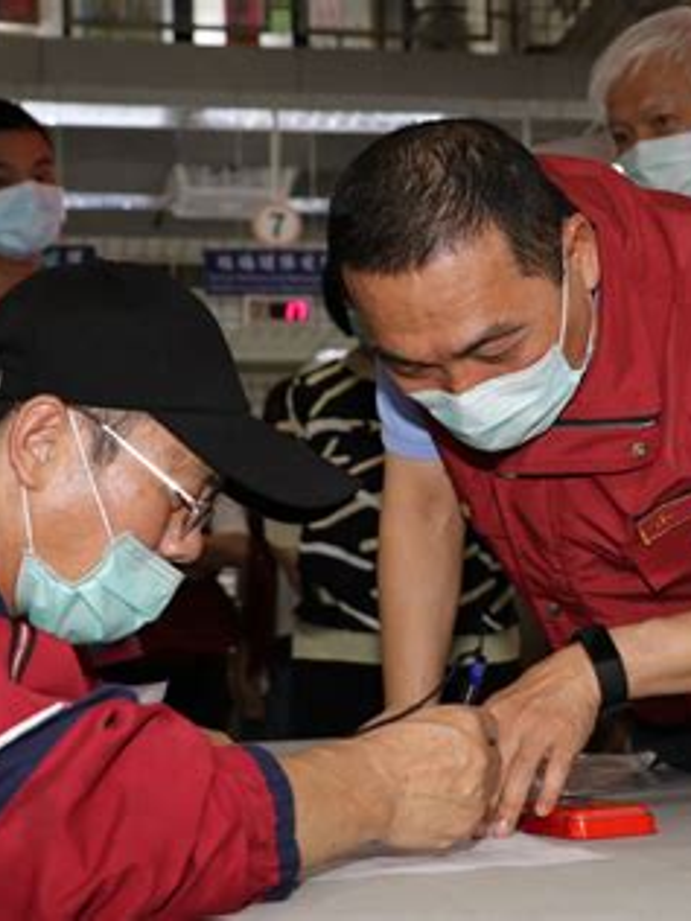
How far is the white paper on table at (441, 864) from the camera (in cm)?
151.1
